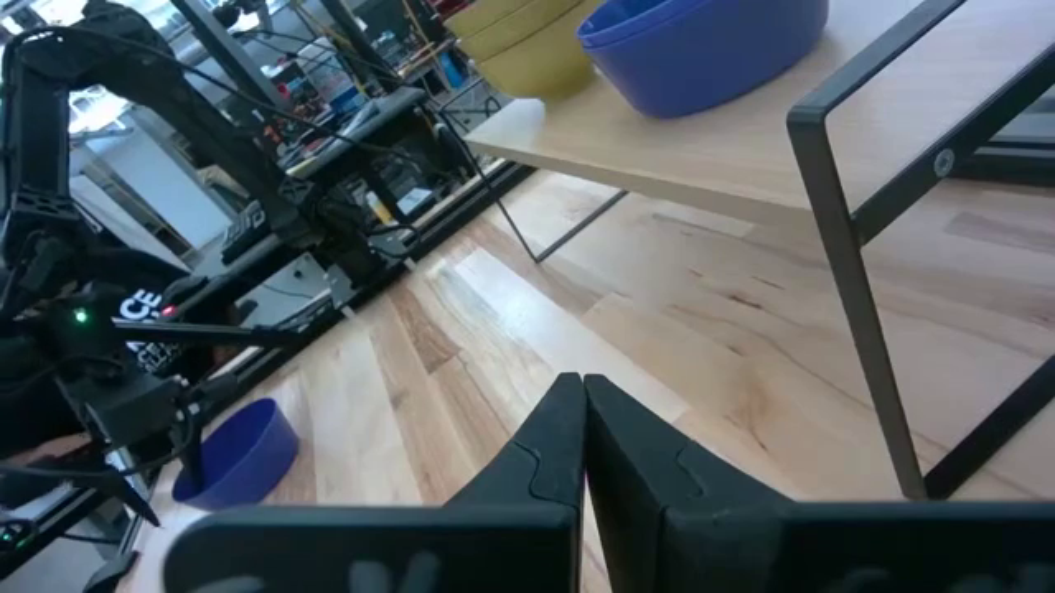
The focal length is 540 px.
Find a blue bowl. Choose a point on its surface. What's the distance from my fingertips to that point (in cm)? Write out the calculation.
Where the fingertips would meet: at (581, 390), depth: about 10.9 cm
Blue bowl: at (683, 51), depth: about 22.3 cm
Ahead = object depth - fingertip depth = 22.3 - 10.9 = 11.4 cm
Right of the fingertips: about 5.4 cm
Down from the fingertips: about -12.2 cm
Distance = sqrt(ahead^2 + right^2 + down^2) = sqrt(11.4^2 + 5.4^2 + (-12.2)^2) = 17.5 cm
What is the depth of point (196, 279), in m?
1.181
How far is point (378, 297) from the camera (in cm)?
74.3
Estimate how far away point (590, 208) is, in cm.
59.2
